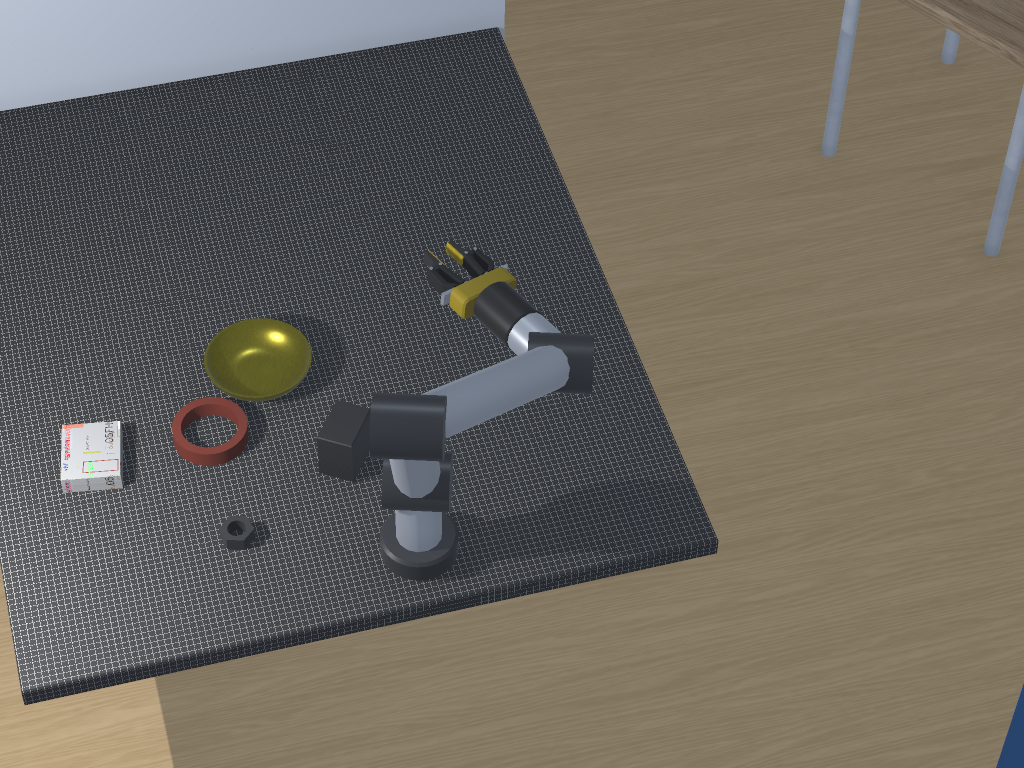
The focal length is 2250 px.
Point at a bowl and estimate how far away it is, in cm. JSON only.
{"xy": [258, 359], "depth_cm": 307.9}
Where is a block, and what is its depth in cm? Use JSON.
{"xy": [344, 441], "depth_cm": 289.4}
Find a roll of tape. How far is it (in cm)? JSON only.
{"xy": [204, 410], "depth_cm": 300.6}
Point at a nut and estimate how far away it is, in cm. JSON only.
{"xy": [235, 526], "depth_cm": 288.1}
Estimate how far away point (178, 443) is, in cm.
295.2
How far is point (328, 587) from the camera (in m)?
2.830
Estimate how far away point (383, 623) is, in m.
2.821
